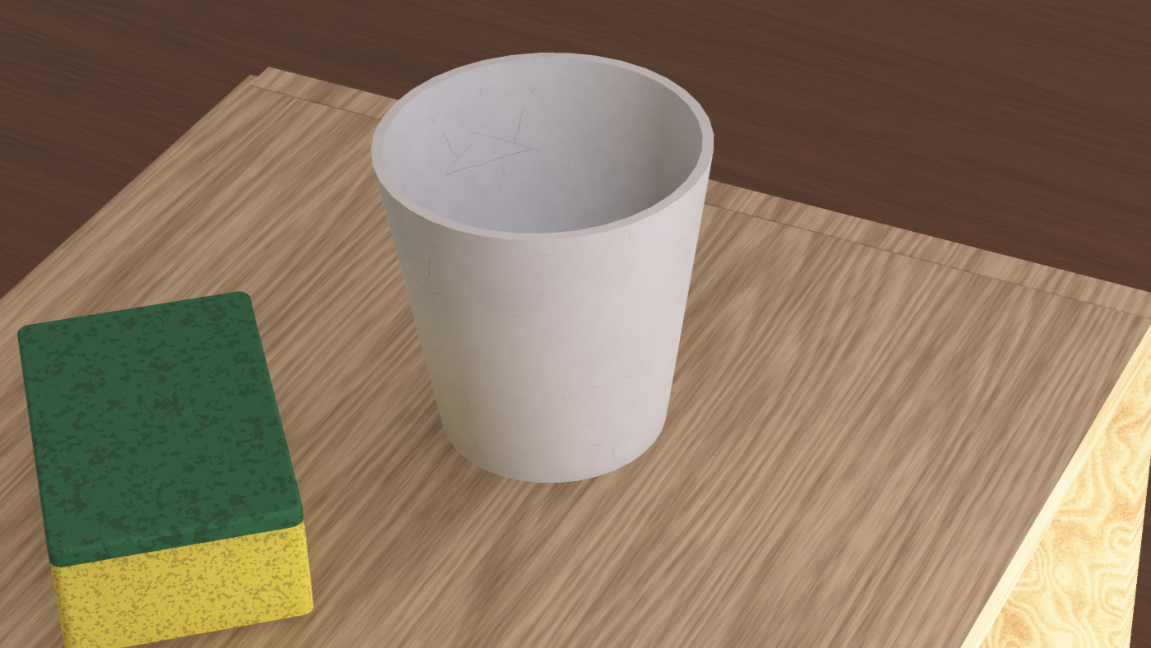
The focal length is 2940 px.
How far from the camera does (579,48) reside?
7.281ft

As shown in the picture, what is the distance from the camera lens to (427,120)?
800 millimetres

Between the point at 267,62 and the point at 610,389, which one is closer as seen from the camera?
the point at 610,389

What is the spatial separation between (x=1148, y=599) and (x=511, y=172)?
972 mm

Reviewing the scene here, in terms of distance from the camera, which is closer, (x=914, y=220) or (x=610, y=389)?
(x=610, y=389)

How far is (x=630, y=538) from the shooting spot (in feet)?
2.568

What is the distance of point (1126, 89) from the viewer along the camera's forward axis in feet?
7.056

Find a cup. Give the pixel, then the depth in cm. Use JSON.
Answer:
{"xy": [550, 308], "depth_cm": 75.5}

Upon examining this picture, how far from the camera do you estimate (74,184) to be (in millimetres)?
2091

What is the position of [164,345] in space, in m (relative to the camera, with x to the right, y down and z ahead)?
(-0.111, 0.006, 0.796)

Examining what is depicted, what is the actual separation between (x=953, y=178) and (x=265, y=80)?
45.31 inches

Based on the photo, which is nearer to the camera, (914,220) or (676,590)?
(676,590)

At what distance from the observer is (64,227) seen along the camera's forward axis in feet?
6.719

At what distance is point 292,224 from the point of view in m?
0.906

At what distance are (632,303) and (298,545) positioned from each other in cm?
10.7

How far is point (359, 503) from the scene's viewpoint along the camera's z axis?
2.617 feet

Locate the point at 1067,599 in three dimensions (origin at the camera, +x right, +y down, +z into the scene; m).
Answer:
(0.156, 0.087, 0.929)

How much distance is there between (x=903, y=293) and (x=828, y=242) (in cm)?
3.4
